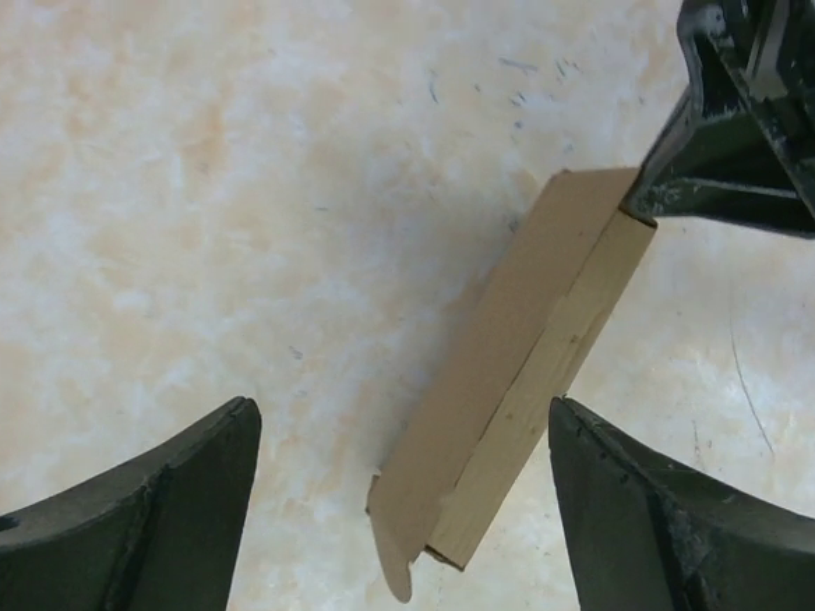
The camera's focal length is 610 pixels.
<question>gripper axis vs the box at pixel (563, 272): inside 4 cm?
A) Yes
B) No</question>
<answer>B</answer>
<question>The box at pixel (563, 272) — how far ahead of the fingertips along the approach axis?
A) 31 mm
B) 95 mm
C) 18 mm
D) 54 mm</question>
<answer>B</answer>
